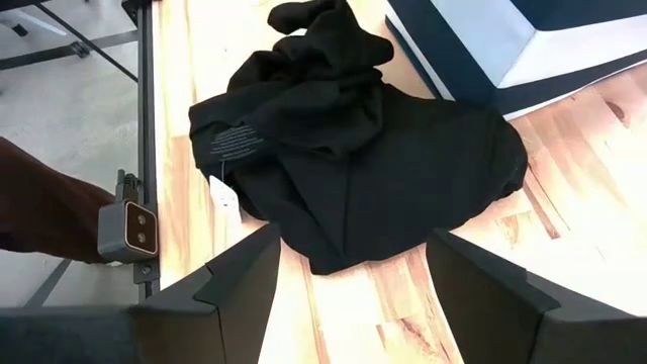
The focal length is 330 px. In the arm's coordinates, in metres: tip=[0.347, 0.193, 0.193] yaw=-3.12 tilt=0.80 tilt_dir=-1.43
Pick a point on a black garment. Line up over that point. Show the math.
Black garment: pixel (354, 151)
Going straight down, the gripper lands at: (364, 298)
Gap right in the picture ≈ -0.002 m
Gap up in the picture ≈ 0.124 m
Picture right, in the arm's axes = (cos(yaw), sin(yaw)) = (cos(-3.12), sin(-3.12)) = (-1.000, -0.022)
Picture up, in the arm's axes = (-sin(yaw), cos(yaw)) = (0.022, -1.000)
Move = gap right × picture right + gap up × picture up = -0.002 × (-1.000, -0.022) + 0.124 × (0.022, -1.000) = (0.005, -0.124) m
New position = tip + move = (0.347, 0.193) + (0.005, -0.124) = (0.352, 0.069) m
Distance to move = √(0.005² + (-0.124)²) = 0.124 m
Lined up to begin with (within 0.02 m)? 0.124 ≥ 0.02, so no
